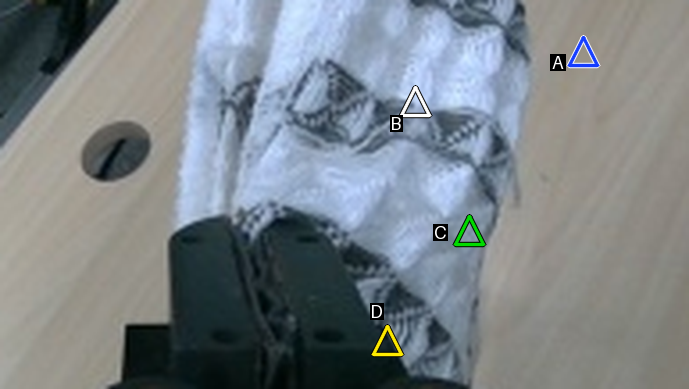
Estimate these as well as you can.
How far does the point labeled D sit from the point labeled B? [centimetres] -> 7.8 cm.
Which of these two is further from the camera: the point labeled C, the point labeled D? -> The point labeled C.
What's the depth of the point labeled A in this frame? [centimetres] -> 49.6 cm.
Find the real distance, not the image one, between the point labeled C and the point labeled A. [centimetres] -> 38.3 cm.
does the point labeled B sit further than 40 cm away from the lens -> No.
